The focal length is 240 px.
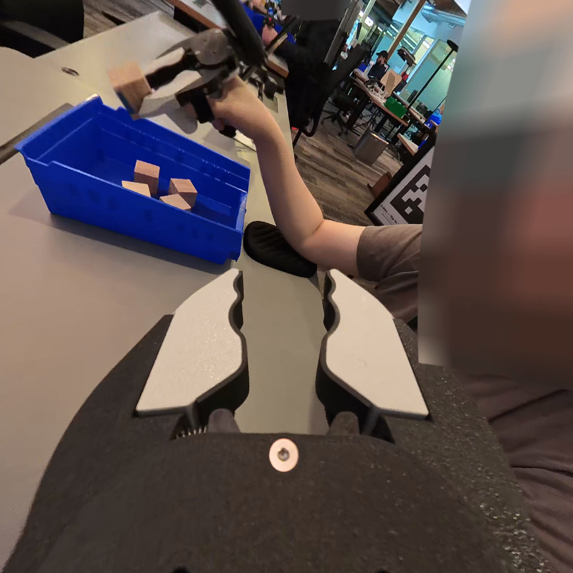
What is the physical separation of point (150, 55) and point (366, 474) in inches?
54.20

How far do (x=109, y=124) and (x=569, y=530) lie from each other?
0.790 metres

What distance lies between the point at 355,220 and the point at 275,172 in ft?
7.782

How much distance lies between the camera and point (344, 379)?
69 millimetres

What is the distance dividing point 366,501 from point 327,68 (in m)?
2.115

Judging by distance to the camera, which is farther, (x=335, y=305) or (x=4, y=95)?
(x=4, y=95)

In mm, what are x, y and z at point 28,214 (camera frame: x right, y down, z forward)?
(-369, -104, 344)

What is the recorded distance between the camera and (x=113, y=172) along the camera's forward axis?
0.460m

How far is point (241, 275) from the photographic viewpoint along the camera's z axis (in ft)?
0.391

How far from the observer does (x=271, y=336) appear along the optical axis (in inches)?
16.63

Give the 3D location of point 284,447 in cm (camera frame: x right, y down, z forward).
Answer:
(0.0, 3.4, 5.2)

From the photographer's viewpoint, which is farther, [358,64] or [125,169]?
[358,64]

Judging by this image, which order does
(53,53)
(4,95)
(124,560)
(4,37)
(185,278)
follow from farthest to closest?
1. (4,37)
2. (53,53)
3. (4,95)
4. (185,278)
5. (124,560)

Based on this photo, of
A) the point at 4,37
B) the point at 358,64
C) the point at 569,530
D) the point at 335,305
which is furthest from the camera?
the point at 358,64

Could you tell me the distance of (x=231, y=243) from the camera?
0.405 m

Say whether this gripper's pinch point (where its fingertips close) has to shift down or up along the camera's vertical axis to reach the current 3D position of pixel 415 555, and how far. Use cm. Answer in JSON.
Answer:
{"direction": "down", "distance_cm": 5.0}

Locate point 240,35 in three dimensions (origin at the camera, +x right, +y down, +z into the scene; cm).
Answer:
(-5.7, -30.5, 29.3)

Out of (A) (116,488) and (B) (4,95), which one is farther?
(B) (4,95)

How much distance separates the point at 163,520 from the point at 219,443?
0.54 inches

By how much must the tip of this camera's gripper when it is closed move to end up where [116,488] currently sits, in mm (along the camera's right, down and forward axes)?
(-30, 45, -100)

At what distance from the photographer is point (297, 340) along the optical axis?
446mm

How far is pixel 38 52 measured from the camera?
0.775 m

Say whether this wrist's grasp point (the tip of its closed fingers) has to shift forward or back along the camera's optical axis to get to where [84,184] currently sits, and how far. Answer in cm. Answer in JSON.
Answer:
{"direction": "forward", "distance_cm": 17.4}

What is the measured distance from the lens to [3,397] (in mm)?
235

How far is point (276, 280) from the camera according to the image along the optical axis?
508 millimetres

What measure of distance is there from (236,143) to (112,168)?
497mm

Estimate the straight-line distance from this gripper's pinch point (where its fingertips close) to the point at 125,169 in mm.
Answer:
516
